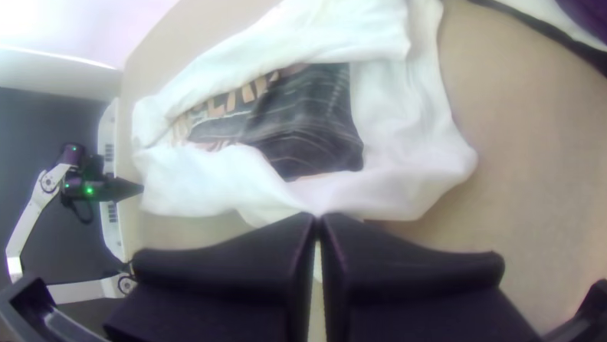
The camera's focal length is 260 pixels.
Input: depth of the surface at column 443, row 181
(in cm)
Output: 16 centimetres
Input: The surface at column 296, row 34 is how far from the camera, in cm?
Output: 24 centimetres
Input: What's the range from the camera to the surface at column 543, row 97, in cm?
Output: 15 centimetres
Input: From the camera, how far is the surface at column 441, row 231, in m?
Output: 0.21 metres
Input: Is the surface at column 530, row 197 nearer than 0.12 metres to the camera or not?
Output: nope
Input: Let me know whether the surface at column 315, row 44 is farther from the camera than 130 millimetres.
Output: yep
